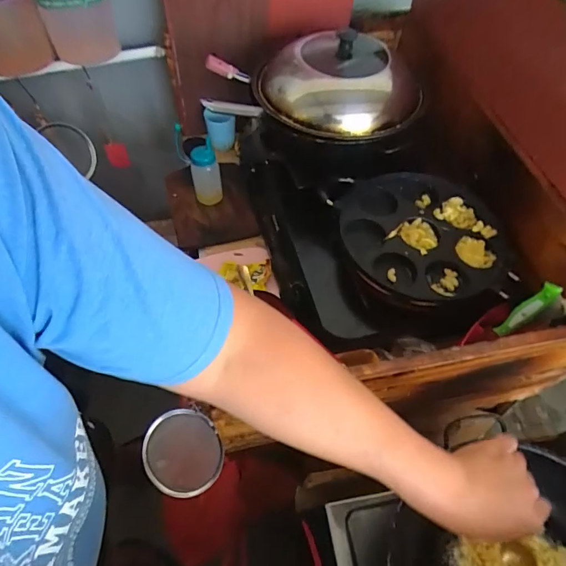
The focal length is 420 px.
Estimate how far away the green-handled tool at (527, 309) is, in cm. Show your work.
Edge pixels: (498, 337), (560, 286)
Physical size across the line of sight ≈ 11.4 cm
Size in the image = √((560 − 498)² + (337 − 286)²) = 80 px
Distance from the camera = focal length × physical size ÷ size in the image = 420 × 11.4 ÷ 80 = 59.9 cm
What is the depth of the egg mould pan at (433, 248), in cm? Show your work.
Edge pixels: (340, 240), (505, 240)
Physical size across the line of sight ≈ 27.7 cm
Size in the image = 505 − 340 = 165 px
Distance from the camera = focal length × physical size ÷ size in the image = 420 × 27.7 ÷ 165 = 70.5 cm
